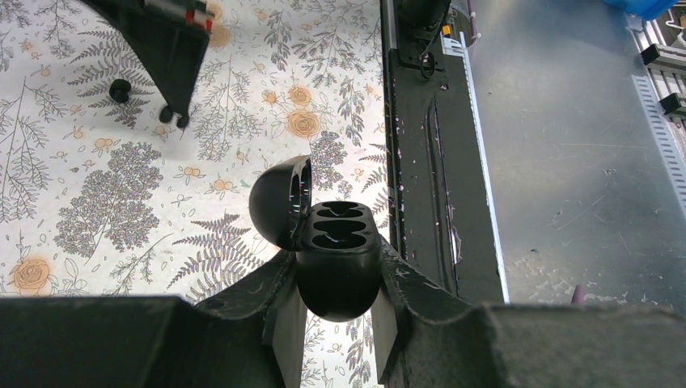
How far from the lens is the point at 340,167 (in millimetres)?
426

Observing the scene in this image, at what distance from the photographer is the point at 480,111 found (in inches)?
19.99

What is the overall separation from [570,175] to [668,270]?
0.184 metres

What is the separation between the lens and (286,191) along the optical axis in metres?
0.093

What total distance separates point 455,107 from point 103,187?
1.468 feet

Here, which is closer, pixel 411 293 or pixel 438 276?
pixel 411 293

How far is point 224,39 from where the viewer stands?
0.455 m

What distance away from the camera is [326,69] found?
475 millimetres

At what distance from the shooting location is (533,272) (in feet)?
1.416

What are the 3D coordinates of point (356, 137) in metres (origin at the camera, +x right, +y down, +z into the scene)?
(0.015, -0.077, 0.447)

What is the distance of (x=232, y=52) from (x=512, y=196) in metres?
0.417

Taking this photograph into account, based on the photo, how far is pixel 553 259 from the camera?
44.5 cm

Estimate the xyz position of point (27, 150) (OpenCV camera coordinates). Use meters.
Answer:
(-0.324, -0.048, 0.351)

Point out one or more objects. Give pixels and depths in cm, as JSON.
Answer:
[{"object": "charging case", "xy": [338, 295], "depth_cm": 8.9}, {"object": "lid", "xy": [278, 198], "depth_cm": 9.2}]

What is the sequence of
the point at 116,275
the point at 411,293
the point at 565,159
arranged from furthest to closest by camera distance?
the point at 565,159, the point at 116,275, the point at 411,293

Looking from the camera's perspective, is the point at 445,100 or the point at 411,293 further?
the point at 445,100

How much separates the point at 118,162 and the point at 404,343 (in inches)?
15.76

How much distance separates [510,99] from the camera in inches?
20.88
